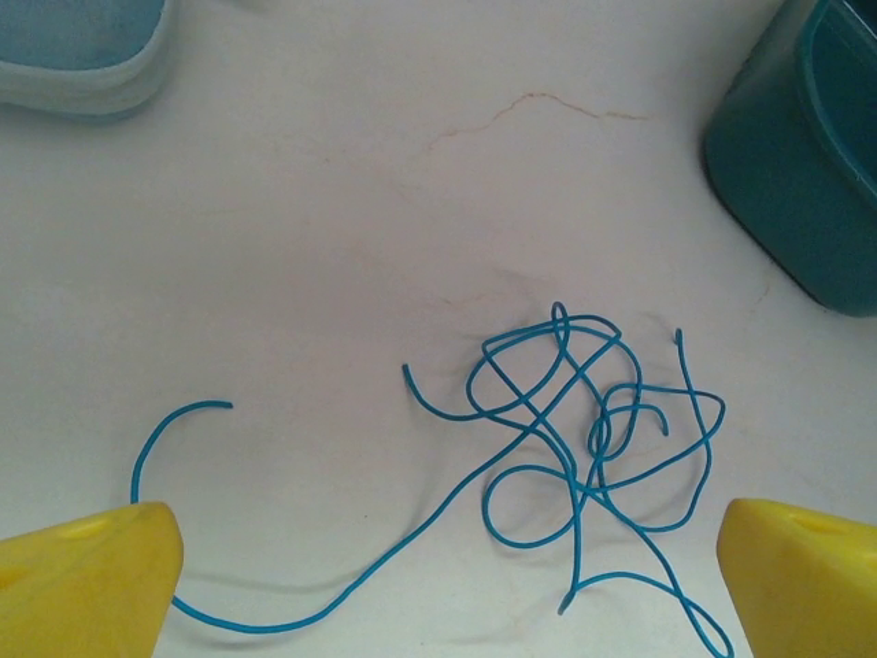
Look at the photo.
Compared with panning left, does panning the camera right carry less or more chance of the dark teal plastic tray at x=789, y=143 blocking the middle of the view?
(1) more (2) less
1
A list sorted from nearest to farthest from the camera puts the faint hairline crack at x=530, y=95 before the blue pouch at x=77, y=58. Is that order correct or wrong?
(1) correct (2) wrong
2
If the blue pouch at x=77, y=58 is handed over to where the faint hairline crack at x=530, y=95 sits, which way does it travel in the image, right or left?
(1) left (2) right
2
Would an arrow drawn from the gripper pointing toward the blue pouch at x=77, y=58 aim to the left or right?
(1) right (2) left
2
